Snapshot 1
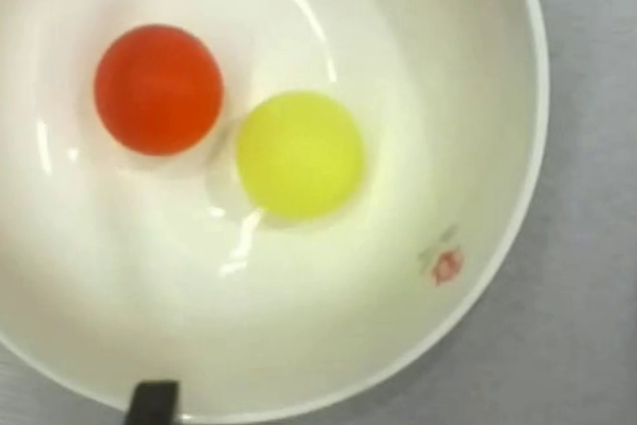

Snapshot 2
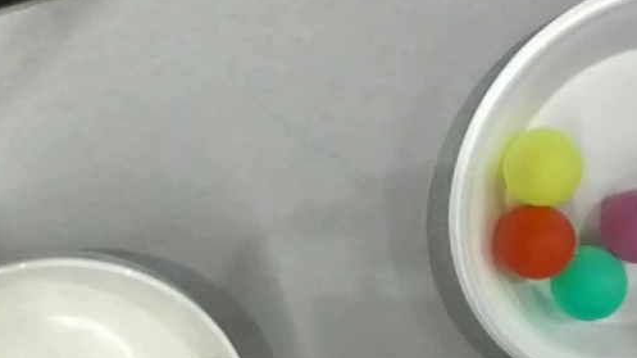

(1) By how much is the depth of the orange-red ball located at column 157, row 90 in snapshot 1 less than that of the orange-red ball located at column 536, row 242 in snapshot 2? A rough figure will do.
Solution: 17 cm
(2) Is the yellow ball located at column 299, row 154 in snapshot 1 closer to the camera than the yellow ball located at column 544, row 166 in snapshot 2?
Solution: Yes
